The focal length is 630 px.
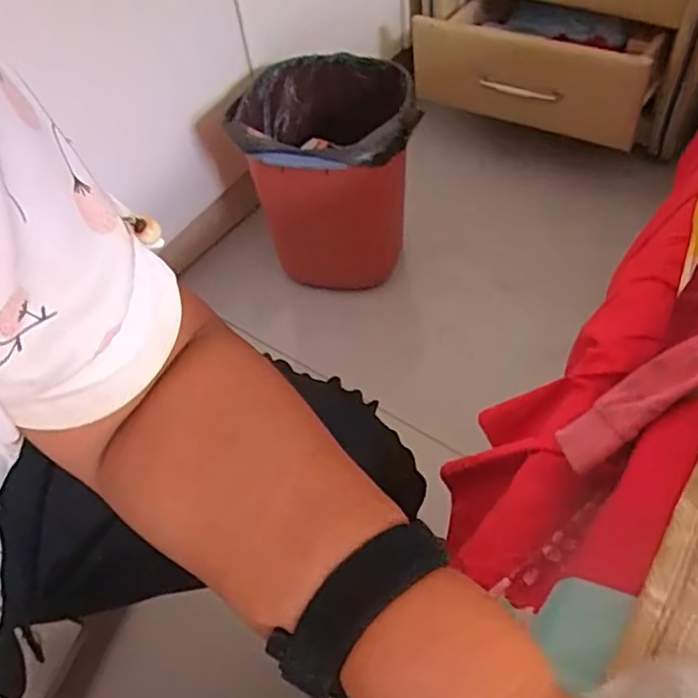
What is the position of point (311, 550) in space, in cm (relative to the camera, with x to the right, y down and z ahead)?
(-1.3, 7.0, 21.7)

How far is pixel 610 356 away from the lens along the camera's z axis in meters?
0.49

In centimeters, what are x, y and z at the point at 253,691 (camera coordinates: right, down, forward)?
(-10.4, 37.1, 68.0)

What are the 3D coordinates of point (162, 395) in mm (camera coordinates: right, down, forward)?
(-78, 20, 264)

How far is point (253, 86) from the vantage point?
88.8 cm

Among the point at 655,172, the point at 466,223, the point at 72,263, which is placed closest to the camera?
the point at 72,263

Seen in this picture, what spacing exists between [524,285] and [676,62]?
59.8 cm

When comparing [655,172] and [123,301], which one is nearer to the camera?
[123,301]

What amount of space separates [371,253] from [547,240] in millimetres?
644

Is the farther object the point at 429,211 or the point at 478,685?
the point at 429,211

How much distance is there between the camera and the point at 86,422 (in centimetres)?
25.9

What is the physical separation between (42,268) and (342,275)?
0.75m

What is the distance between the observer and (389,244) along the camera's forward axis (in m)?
0.90

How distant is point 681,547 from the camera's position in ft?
0.85

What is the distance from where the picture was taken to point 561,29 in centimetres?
118.8

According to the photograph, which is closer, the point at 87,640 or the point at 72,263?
the point at 72,263

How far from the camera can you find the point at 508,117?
1164mm

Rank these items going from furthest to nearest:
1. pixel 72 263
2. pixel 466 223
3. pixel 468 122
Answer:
pixel 466 223 > pixel 468 122 > pixel 72 263

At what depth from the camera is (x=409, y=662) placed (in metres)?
0.19

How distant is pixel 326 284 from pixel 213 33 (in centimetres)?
38.4

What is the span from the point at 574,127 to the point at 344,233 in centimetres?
49.0

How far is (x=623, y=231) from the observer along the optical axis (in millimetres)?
1272

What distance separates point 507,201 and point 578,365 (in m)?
0.95
